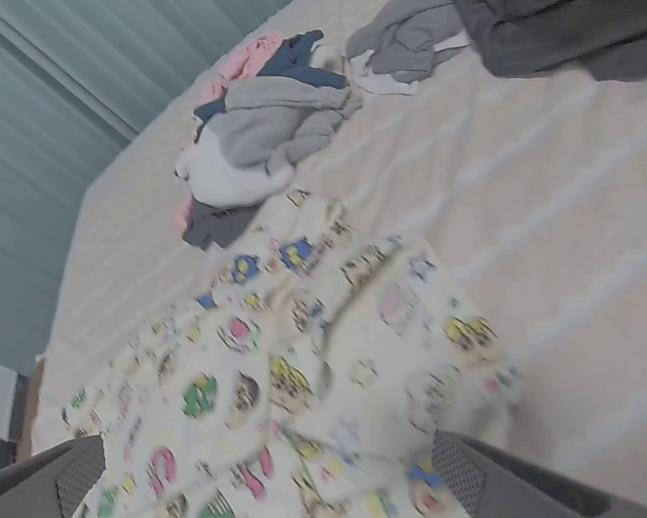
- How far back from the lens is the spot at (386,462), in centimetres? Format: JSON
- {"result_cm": 23.3}
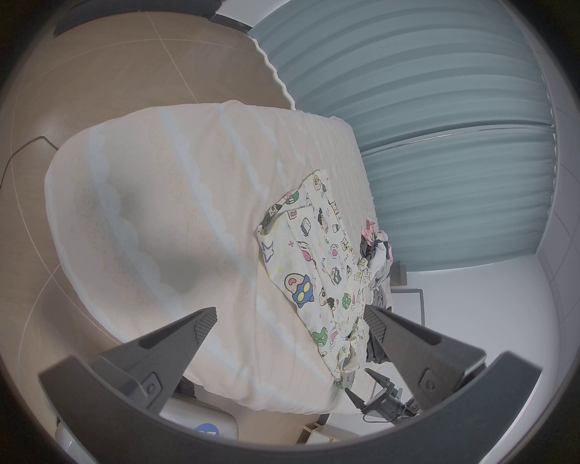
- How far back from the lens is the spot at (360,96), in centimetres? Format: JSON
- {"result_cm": 97.5}
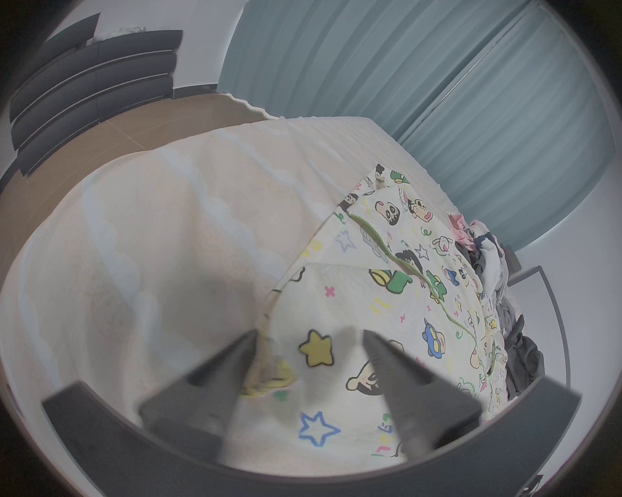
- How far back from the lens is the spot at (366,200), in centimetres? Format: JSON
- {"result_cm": 20.7}
